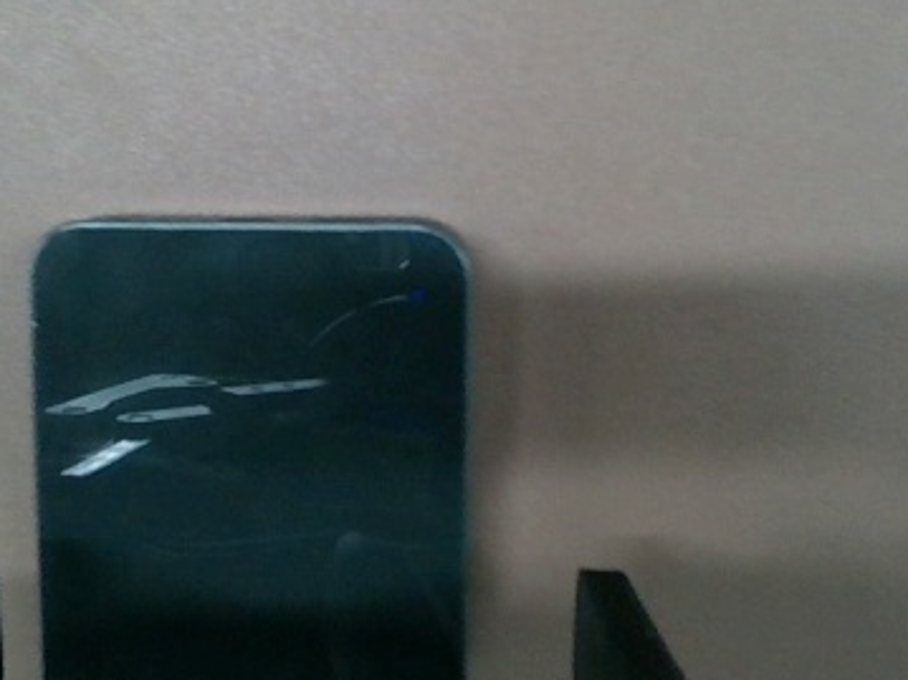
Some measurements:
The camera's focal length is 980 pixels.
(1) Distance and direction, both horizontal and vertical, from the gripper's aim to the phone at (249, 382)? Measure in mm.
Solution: Shift it 7 millimetres left and 36 millimetres up.
